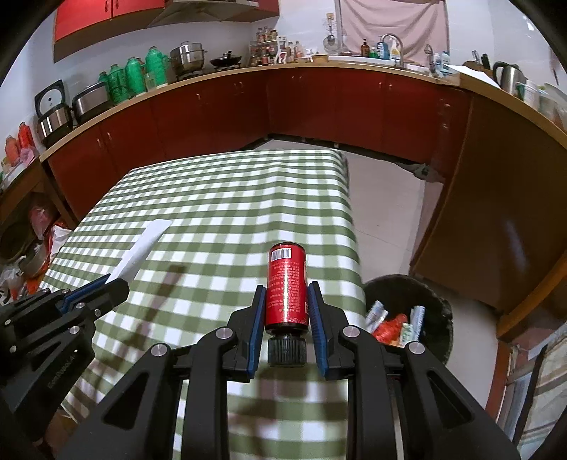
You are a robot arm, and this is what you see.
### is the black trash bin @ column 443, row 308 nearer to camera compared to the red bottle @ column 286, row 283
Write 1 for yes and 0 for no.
0

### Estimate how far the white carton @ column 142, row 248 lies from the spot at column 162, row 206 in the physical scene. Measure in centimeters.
16.5 cm

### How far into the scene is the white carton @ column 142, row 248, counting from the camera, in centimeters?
15.0 cm

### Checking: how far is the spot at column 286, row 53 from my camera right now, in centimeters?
156.3 cm

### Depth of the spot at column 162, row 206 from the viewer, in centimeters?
28.9 cm

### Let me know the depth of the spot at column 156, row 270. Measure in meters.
0.199 m

